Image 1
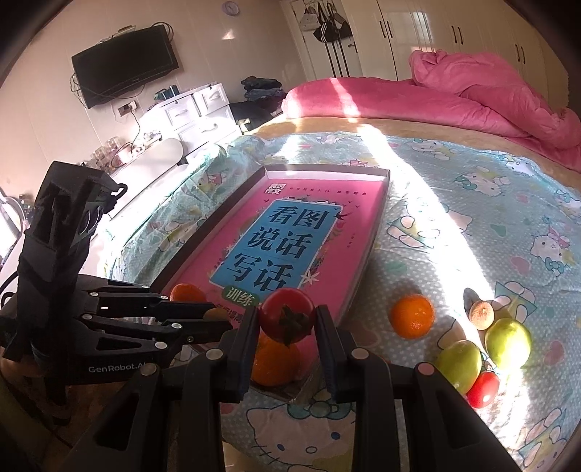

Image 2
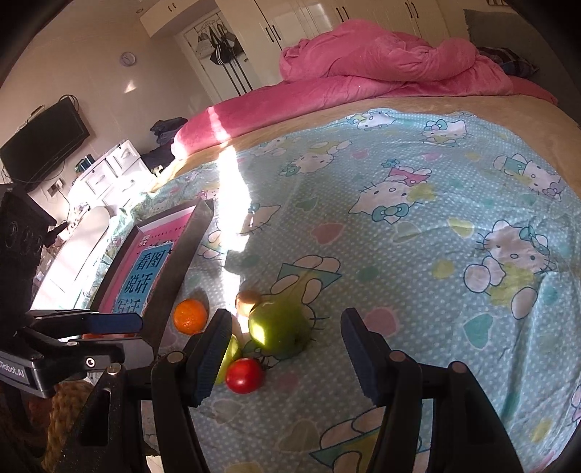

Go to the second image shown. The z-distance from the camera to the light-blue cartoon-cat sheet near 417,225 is 190 mm.
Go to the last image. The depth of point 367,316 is 158 mm.
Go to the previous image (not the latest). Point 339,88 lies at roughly 671 mm from the camera.
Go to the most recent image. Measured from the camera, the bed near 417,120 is 322 mm away.
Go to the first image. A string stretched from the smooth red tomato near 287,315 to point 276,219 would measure 218 mm.
